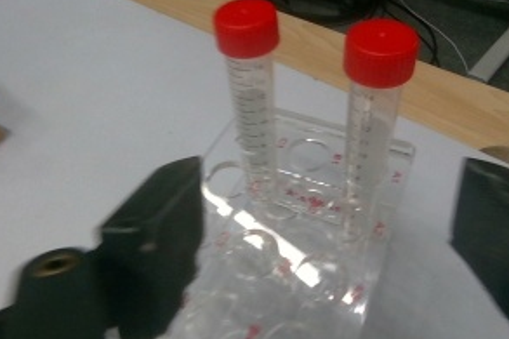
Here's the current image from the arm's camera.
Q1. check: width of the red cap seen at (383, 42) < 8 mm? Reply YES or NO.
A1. NO

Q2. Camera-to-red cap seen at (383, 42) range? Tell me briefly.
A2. About 104 mm.

